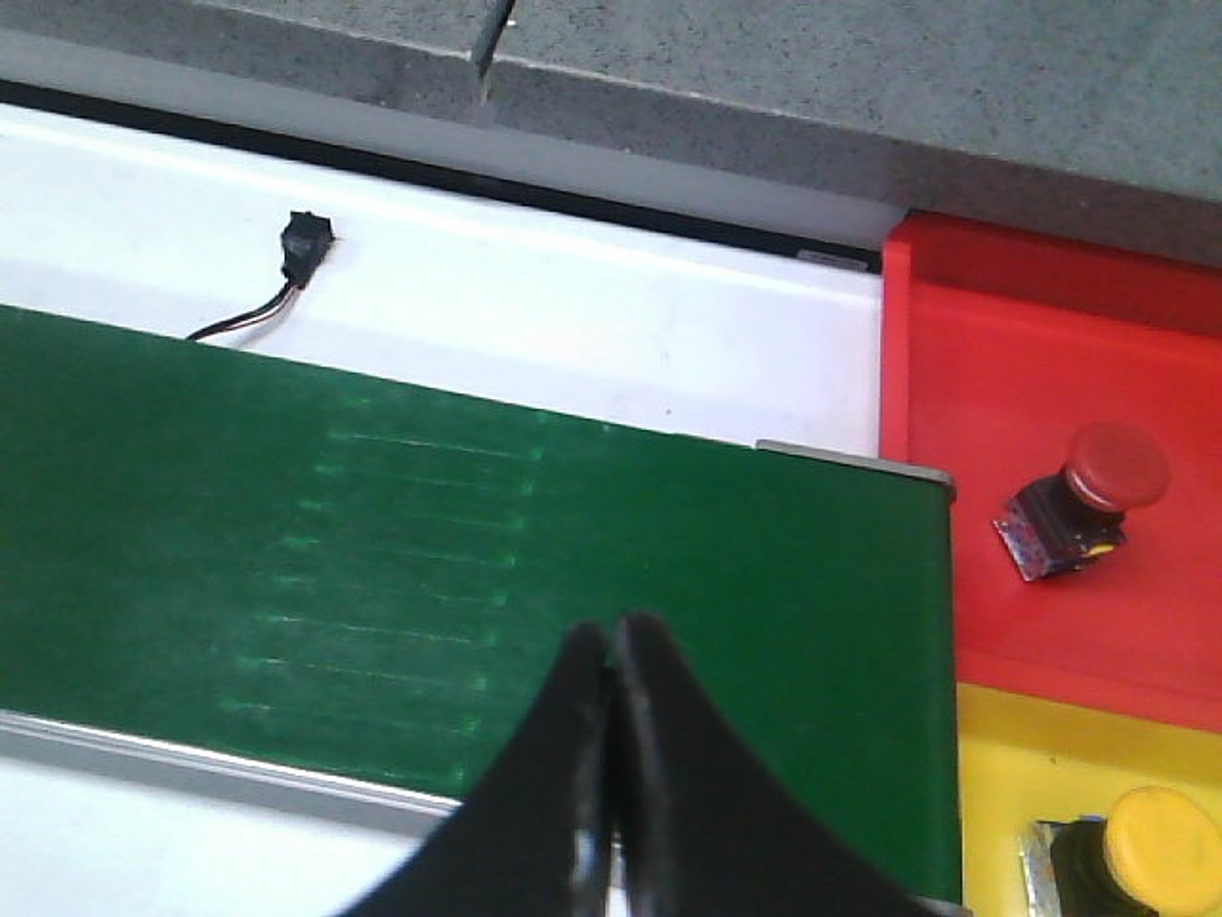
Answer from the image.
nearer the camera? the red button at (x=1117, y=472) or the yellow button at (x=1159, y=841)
The yellow button.
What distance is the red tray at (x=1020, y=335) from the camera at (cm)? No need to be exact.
50 cm.
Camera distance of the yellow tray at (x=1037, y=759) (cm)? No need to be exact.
38 cm.
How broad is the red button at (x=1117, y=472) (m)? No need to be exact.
0.04 m.
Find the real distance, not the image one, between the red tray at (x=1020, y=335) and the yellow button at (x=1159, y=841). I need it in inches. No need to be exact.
11 in.
